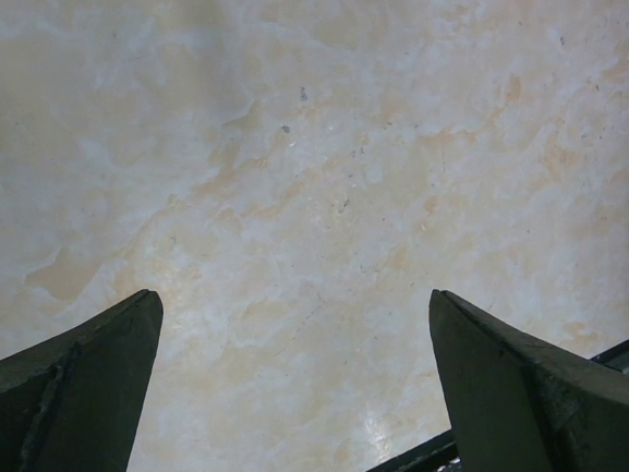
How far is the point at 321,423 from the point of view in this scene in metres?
0.372

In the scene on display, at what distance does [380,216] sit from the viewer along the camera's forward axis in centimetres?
35.3

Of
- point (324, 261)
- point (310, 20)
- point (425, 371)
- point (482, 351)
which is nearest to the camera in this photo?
point (482, 351)

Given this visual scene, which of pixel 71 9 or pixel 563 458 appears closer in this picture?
pixel 563 458

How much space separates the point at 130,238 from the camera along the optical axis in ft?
0.948

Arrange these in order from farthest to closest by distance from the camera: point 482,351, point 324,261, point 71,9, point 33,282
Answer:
1. point 324,261
2. point 33,282
3. point 71,9
4. point 482,351

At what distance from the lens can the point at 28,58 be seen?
250mm

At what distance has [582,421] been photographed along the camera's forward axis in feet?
0.237

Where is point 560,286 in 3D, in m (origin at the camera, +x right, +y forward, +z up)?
(0.225, 0.440, -0.046)

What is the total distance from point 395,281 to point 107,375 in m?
0.287

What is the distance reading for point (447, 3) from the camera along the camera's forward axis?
13.30 inches

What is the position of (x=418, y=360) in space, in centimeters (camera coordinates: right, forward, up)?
(8.6, 39.5, -10.4)

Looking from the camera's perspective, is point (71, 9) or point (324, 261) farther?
point (324, 261)

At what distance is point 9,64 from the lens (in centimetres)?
24.7

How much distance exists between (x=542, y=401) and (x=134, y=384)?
0.097 metres

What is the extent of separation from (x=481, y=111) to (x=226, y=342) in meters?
0.258

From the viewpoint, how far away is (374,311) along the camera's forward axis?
0.368m

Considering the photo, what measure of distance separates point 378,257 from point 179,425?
18.9 centimetres

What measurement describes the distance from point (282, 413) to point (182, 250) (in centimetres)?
15.1

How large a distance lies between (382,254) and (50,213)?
227 mm

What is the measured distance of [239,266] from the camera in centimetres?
32.0

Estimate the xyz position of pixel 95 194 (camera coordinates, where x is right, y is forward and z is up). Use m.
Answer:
(-0.132, 0.276, 0.025)

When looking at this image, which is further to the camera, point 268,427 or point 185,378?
point 268,427
